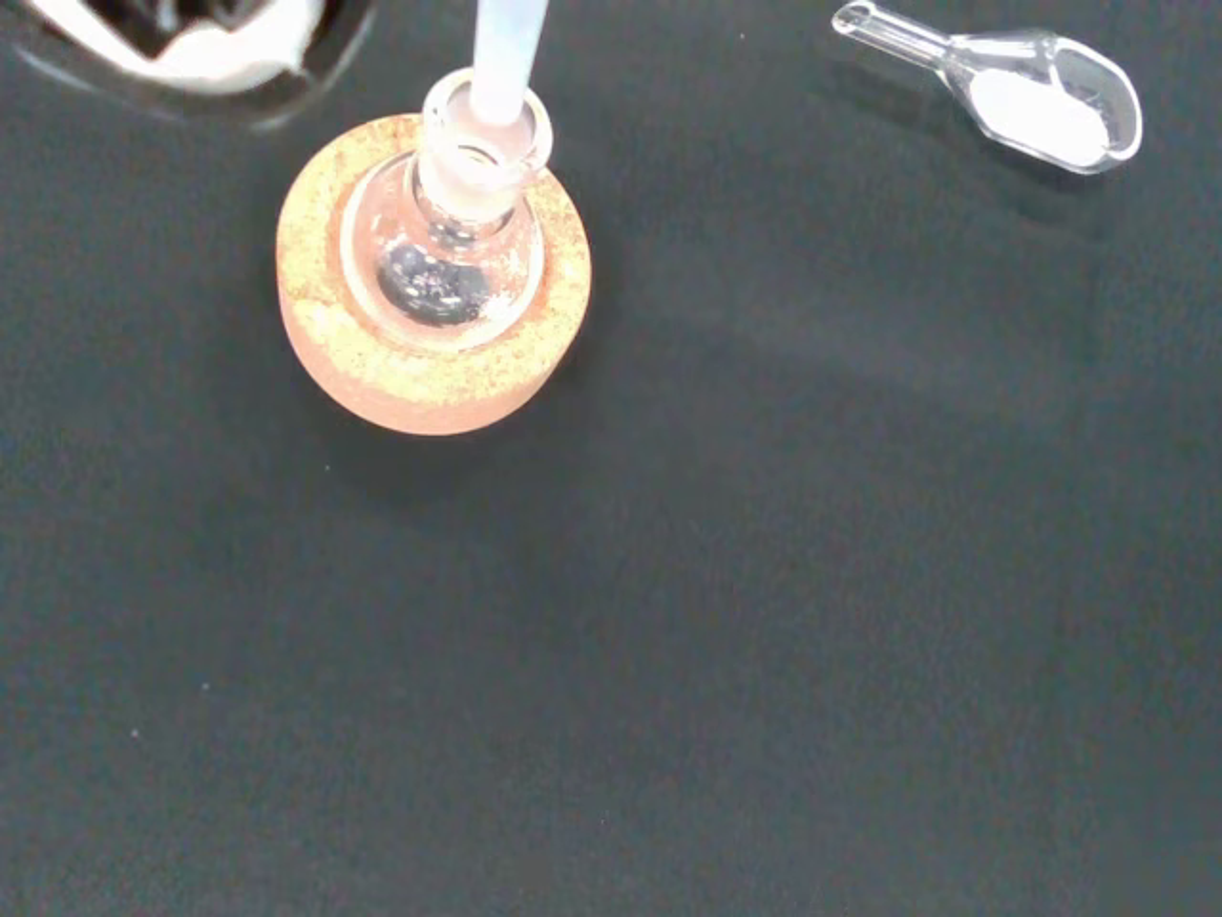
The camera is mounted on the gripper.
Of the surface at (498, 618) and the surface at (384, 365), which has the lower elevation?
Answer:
The surface at (498, 618) is lower.
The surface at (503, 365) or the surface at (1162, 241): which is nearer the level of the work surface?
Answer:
The surface at (1162, 241) is lower.
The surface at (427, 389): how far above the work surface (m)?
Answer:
It's 0.029 metres up.
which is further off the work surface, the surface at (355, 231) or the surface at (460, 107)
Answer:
The surface at (460, 107) is higher.
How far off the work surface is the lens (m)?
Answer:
The camera is at 0.307 metres.
